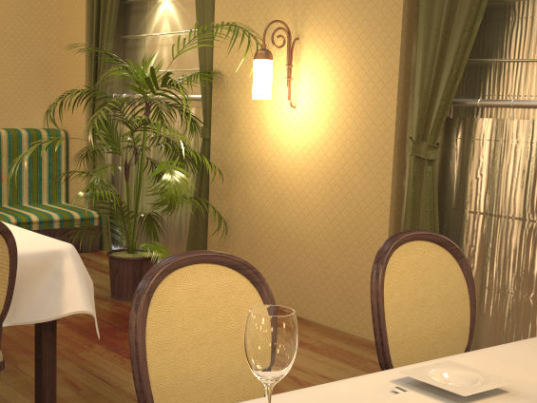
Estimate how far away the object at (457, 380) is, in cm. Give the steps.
Edges: (405, 374), (508, 383)
Physical size ~ 20.5 cm
Size in the image = sqrt((508 - 405)**2 + (383 - 374)**2) = 103 px
Focal length ~ 840 px
Distance = focal length * physical size / size in the image = 840 * 20.5 / 103 = 167.2 cm
